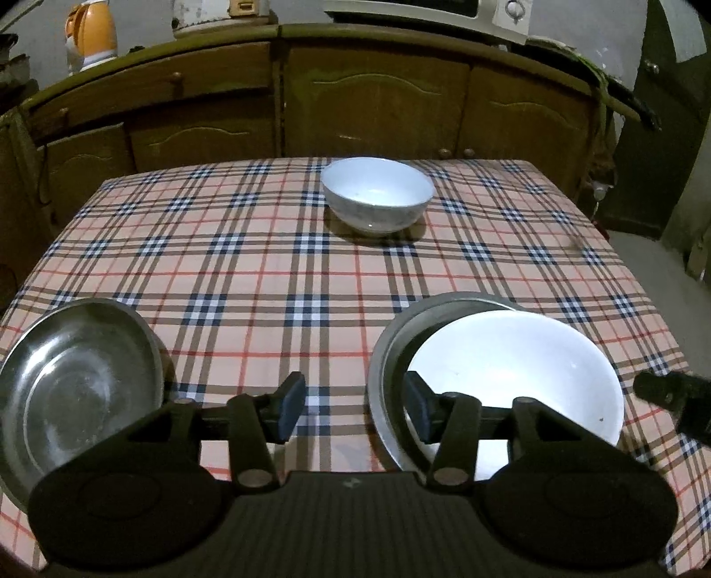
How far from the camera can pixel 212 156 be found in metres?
0.589

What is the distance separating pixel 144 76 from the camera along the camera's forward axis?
422 mm

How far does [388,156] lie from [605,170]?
68.3cm

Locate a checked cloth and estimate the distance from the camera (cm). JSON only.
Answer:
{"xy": [266, 275], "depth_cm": 30.0}

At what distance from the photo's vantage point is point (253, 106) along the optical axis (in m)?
0.526

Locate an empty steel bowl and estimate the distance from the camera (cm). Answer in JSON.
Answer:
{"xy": [75, 382], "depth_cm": 19.7}

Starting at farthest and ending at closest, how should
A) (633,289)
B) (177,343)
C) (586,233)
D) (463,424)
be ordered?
(586,233) → (633,289) → (177,343) → (463,424)

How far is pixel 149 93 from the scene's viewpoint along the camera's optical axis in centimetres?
45.1

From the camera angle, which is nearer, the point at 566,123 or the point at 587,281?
the point at 587,281

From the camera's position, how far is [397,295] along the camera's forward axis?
0.293 m

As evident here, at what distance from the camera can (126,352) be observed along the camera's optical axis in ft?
0.701

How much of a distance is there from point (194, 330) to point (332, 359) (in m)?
0.117

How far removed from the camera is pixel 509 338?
8.35 inches

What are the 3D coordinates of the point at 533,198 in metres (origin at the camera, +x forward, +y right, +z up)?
(0.464, 0.289, 0.173)

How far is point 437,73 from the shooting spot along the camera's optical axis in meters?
0.483

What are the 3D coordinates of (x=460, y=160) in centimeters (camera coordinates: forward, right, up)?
(55.0, 19.3, 26.6)

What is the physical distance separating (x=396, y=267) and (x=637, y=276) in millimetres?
1395

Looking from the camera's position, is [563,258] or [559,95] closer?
[563,258]

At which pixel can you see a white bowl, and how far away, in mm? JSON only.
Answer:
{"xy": [377, 195], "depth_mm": 371}

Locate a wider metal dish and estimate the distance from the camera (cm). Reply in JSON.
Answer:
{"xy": [391, 338], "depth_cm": 23.1}

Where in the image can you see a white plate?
[524,363]

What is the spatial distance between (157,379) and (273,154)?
53.9cm
